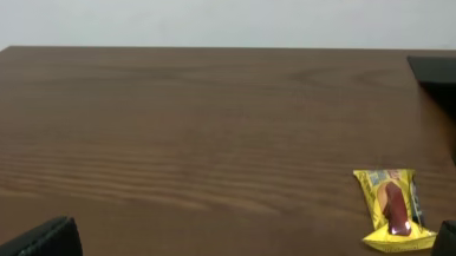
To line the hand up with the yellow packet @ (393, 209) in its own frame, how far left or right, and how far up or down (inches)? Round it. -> It's 4 in right and 5 in down.
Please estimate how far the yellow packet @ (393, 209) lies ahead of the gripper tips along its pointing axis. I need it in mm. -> I'd say 149 mm.
